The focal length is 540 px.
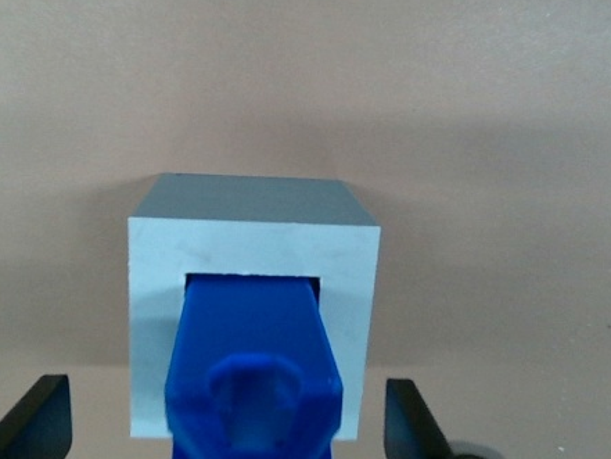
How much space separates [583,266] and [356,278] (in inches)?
6.59

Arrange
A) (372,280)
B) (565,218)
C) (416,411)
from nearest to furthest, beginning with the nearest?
(416,411) < (372,280) < (565,218)

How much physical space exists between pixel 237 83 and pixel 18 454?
0.606ft

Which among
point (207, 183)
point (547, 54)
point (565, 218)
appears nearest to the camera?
point (207, 183)

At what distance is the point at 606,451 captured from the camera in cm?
34.1

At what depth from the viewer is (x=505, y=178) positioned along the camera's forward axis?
0.28 m

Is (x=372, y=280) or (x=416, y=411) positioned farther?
(x=372, y=280)

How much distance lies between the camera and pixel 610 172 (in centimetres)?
28.7

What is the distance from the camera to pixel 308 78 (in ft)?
0.83

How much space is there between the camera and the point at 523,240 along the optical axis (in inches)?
11.53

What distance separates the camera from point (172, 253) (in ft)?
0.62

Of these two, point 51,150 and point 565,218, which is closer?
point 51,150

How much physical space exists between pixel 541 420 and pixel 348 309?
0.19 m

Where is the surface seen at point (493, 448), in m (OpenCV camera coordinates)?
(0.111, 0.129, 0.331)

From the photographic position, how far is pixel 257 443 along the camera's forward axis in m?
0.14

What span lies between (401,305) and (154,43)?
0.606 feet

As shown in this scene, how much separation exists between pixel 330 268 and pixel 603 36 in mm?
189

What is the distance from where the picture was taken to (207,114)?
0.25m

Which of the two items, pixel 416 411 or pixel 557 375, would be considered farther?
pixel 557 375

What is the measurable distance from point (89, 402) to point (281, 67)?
8.14 inches

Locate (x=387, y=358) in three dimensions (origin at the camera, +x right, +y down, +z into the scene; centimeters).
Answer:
(4.5, 7.1, 30.4)

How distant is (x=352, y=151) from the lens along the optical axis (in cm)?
26.7

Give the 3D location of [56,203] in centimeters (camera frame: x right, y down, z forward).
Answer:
(-12.3, -1.3, 25.5)
